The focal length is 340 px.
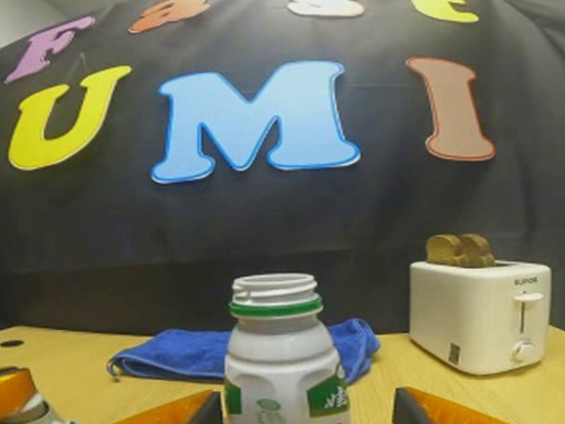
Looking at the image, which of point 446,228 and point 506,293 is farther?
point 446,228

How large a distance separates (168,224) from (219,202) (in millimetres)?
107

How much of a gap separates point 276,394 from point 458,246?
0.380 meters

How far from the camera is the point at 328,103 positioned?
57.6 cm

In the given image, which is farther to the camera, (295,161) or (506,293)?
(295,161)

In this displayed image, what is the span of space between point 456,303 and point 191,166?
495mm

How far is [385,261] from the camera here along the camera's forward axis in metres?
0.562

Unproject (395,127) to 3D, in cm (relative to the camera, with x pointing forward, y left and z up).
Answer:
(56.7, -19.9, 18.4)

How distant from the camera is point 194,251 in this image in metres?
0.587

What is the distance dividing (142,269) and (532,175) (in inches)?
32.46

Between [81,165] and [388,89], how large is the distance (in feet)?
2.090

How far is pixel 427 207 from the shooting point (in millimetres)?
559

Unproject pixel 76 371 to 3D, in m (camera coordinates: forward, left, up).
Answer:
(0.374, 0.317, -0.248)

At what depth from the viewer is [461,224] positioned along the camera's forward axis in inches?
21.73

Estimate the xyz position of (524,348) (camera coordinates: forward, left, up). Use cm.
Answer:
(28.7, -29.6, -16.2)

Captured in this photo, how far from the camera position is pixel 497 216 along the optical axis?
1.798 feet

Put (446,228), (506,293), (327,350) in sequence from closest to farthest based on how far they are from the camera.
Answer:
1. (327,350)
2. (506,293)
3. (446,228)

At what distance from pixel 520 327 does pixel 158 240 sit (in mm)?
602

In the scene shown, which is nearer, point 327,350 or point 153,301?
point 327,350

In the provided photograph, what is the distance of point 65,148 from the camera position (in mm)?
604

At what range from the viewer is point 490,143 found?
55.3 centimetres

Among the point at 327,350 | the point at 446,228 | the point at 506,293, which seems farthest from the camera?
the point at 446,228

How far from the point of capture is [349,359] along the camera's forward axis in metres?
0.371
